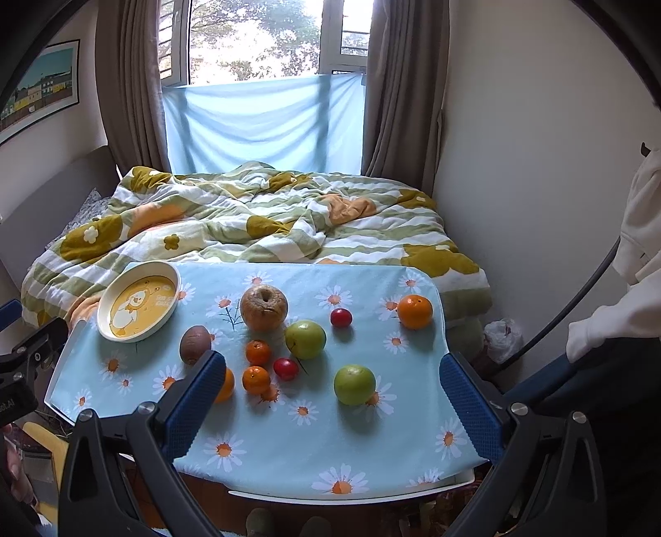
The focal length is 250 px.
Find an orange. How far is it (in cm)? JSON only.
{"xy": [414, 311], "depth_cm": 36.9}
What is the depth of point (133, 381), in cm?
28.1
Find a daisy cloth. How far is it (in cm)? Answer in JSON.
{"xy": [298, 438], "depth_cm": 26.2}
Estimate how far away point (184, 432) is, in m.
0.07
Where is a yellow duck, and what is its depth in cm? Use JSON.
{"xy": [139, 306], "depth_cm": 37.7}
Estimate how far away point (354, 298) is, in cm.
43.5
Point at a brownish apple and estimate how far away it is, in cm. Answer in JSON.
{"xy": [263, 308], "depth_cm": 33.6}
